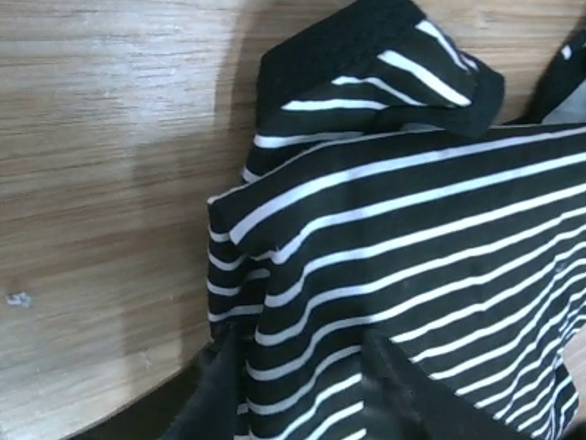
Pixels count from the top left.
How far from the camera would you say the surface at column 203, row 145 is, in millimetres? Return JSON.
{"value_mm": 133}

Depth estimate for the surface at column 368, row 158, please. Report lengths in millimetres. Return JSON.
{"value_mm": 134}

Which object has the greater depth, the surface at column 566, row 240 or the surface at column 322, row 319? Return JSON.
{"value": "surface at column 566, row 240"}

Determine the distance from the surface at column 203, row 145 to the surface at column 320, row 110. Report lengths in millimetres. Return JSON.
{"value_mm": 28}

